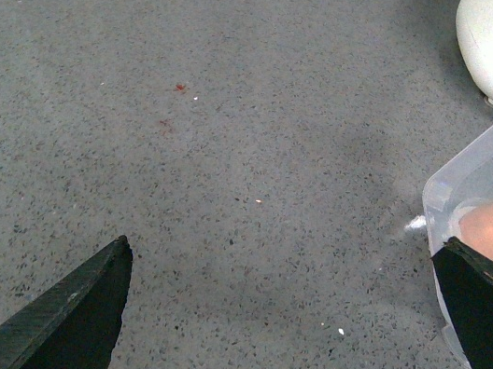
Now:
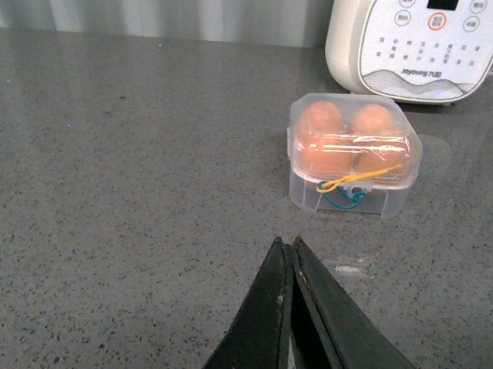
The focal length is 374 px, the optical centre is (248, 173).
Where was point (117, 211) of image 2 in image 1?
[210, 362]
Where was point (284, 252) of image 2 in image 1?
on the gripper
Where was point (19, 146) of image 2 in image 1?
[47, 193]
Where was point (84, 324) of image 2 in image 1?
out of view
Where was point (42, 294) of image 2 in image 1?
out of view
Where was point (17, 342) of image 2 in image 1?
out of view
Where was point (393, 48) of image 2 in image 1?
out of view
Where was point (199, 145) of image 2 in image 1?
[303, 208]
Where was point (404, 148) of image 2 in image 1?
out of view
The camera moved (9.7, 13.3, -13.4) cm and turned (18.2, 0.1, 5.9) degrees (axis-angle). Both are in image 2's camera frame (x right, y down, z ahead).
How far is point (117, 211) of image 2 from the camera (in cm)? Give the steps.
Match in image 1: (210, 362)
Lens distortion: small
Corrected for the turn = (210, 362) rotated by (-18.2, -0.1, -5.9) degrees = (231, 551)
Shift in y = 551 − 211 = 340 px
Pixels from centre = 551 − 173 = 378 px
Depth = (focal length × move down − pixels from centre × move ahead) ÷ shift = (374 × 13.3 − 378 × (-13.4)) ÷ 340 = (4974.2 − (-5065.2)) ÷ 340 = 10039.4 ÷ 340 = 29.5 cm
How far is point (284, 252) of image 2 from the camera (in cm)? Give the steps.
Match in image 1: it moves with the camera, so can't triangulate
Depth by eye ≈ 9.1 cm
